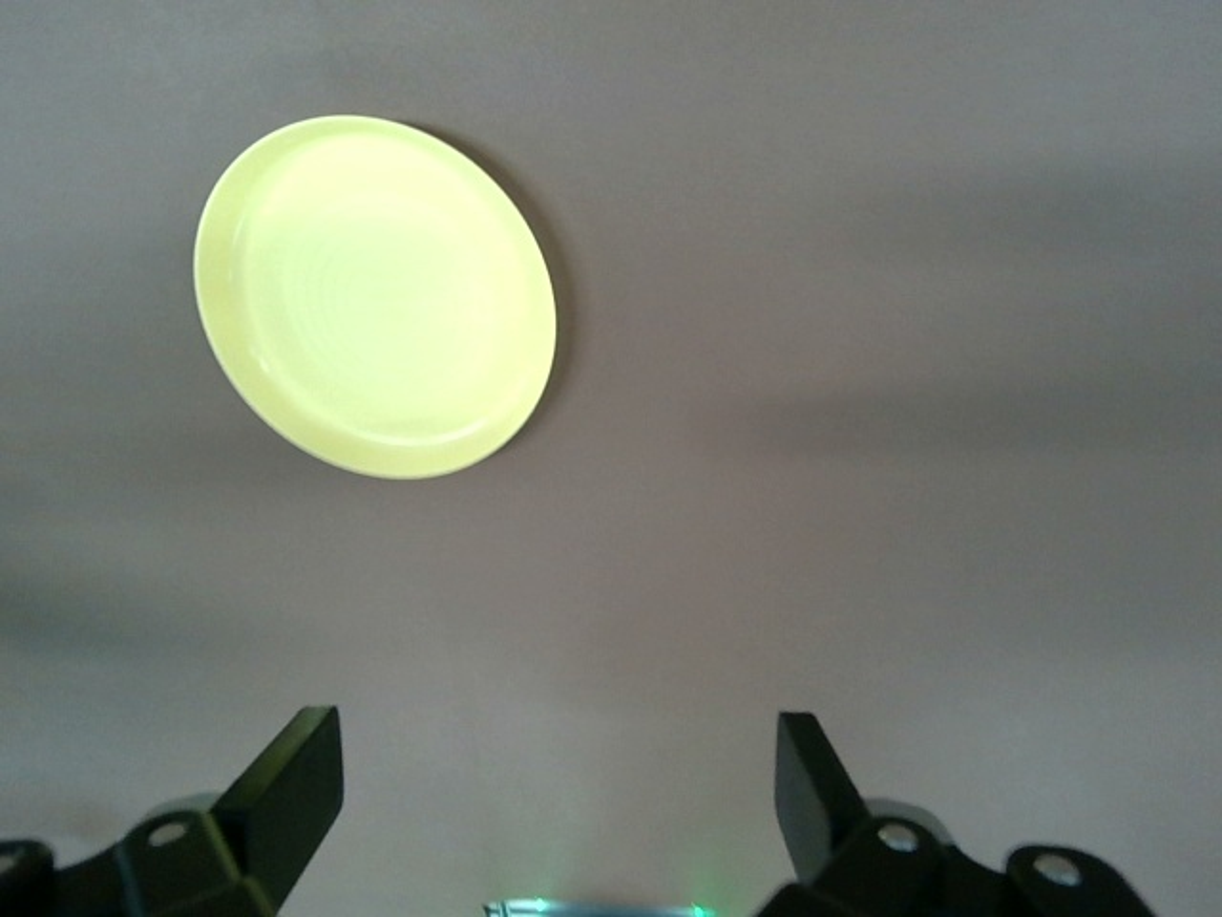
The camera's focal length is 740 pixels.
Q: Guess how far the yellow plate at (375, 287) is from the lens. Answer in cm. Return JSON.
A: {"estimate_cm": 38.4}
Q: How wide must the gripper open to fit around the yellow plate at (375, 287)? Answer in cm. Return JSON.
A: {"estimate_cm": 18.8}
